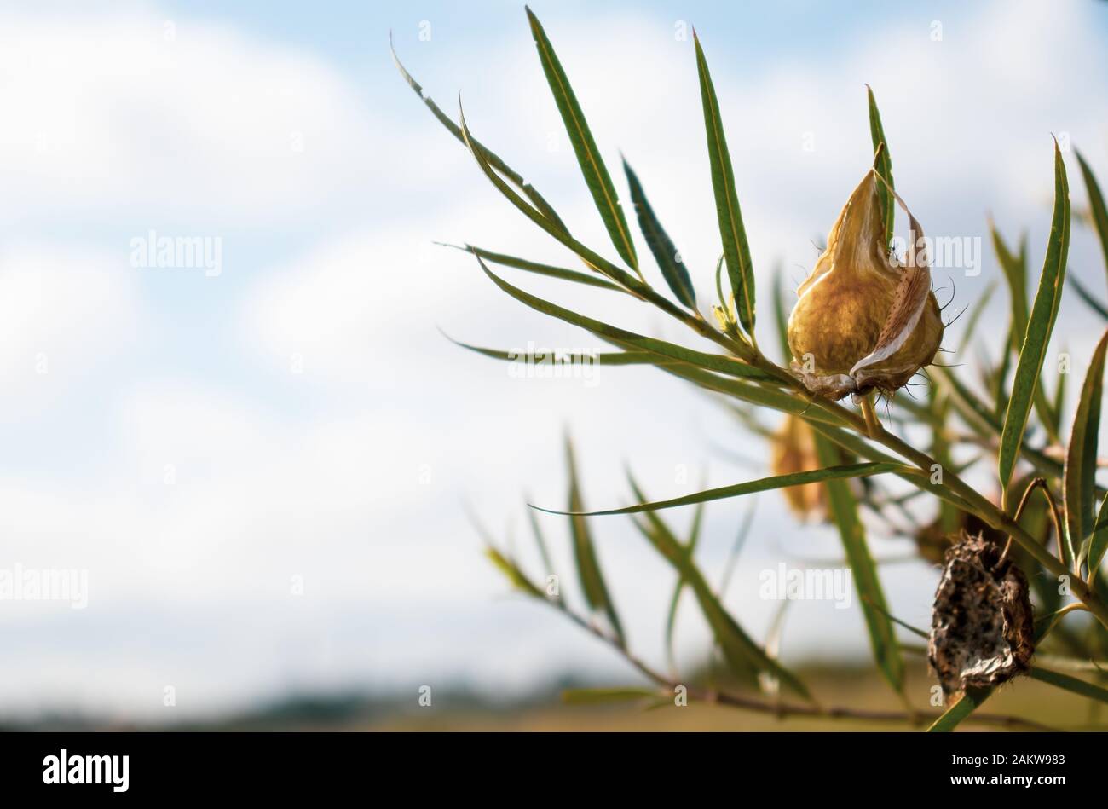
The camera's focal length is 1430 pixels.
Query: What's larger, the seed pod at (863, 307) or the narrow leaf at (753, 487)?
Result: the narrow leaf
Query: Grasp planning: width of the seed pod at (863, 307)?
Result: approx. 3.6 centimetres
